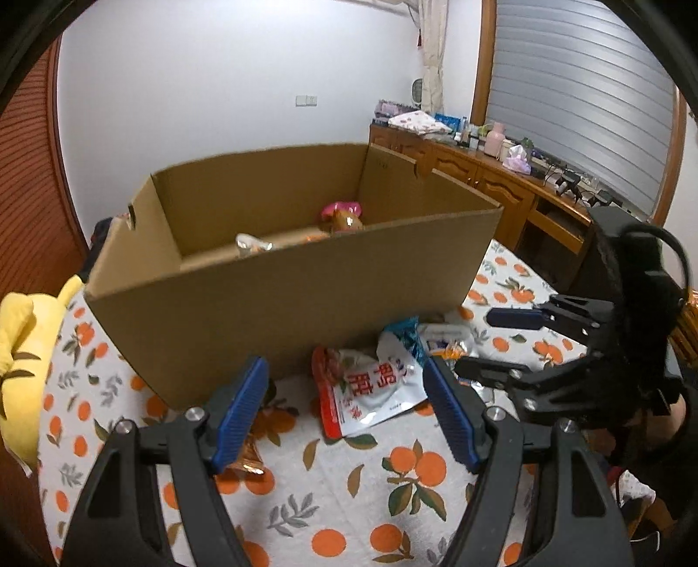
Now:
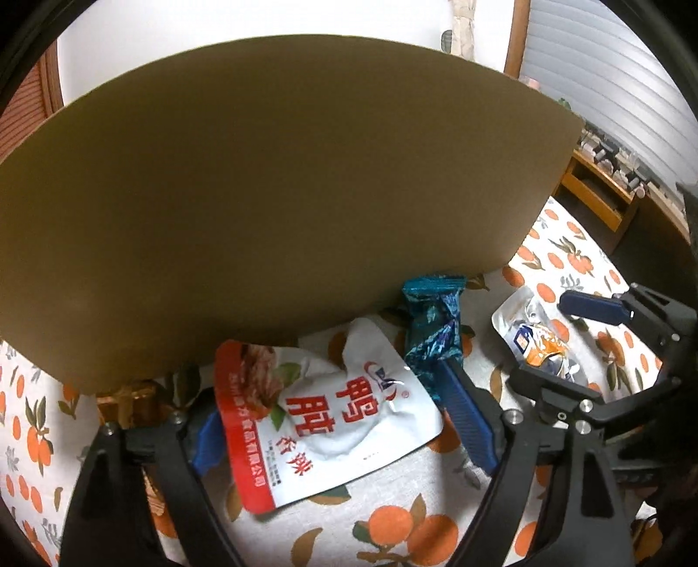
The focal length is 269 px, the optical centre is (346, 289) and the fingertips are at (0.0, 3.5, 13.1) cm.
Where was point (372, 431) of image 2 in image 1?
[394, 394]
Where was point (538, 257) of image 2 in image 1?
[486, 296]
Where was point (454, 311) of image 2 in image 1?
[414, 338]
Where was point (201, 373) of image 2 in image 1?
[276, 383]
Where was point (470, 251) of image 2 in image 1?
[433, 300]
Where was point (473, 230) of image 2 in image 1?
[432, 289]
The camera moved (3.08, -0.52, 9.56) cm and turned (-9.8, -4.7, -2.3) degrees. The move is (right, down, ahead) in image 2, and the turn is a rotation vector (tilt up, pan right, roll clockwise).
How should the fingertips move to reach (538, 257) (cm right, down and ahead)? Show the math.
Same point in image 1: (486, 296)
Lens distortion: too large to triangulate
Estimated depth ≈ 18.6 cm
Right of the camera ≈ 16.5 cm
Down from the camera ≈ -2.8 cm
Offset = (right, down, depth) - fingertips = (16.5, -2.8, 18.6) - (0.0, 3.5, 13.1) = (16.5, -6.3, 5.5) cm
Would closing now pinch that exact spot? no
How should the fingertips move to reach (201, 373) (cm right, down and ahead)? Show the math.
Same point in image 1: (276, 383)
Lens distortion: too large to triangulate
Estimated depth ≈ 11.4 cm
Right of the camera ≈ -7.2 cm
Down from the camera ≈ 4.1 cm
Offset = (right, down, depth) - fingertips = (-7.2, 4.1, 11.4) - (0.0, 3.5, 13.1) = (-7.2, 0.6, -1.7) cm
Would closing now pinch that exact spot? no
